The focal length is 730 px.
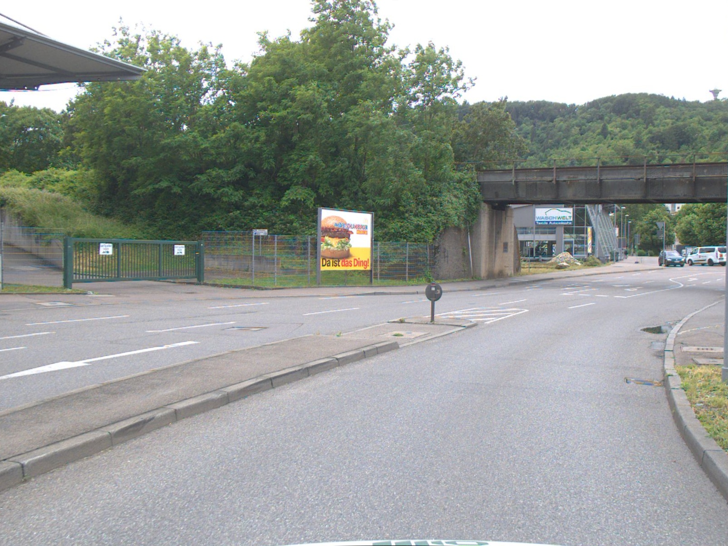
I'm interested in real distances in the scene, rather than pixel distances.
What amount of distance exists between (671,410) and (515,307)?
15.0 metres

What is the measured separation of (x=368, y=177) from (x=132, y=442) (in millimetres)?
39130

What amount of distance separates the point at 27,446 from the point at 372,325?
11979mm

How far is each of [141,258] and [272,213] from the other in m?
7.28

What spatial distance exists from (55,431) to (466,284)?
3402 centimetres

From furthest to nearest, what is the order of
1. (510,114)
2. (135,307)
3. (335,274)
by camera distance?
(510,114)
(335,274)
(135,307)

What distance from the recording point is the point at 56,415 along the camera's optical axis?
6502mm

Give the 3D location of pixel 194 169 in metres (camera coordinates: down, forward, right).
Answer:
(-5.80, 43.39, -9.90)

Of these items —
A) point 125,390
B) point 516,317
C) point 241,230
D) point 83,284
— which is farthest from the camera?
point 241,230

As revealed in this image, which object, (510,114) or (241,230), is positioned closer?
(241,230)

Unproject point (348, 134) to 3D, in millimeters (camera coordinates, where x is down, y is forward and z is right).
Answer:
(-6952, 38672, -791)

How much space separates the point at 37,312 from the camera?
1925 cm

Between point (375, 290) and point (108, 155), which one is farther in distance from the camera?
point (108, 155)

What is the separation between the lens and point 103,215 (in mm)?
48669

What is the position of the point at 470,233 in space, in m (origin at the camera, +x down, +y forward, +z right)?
(-2.23, 43.63, 6.37)

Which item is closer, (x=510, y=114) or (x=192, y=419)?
(x=192, y=419)

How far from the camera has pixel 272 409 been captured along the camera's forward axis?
764 centimetres

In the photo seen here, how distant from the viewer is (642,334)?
52.4 ft

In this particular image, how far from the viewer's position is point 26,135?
7938 cm

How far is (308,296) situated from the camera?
2814 cm

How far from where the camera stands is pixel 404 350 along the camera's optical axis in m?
12.7

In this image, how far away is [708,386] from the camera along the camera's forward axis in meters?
8.75

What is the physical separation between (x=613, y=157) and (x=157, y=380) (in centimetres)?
3541
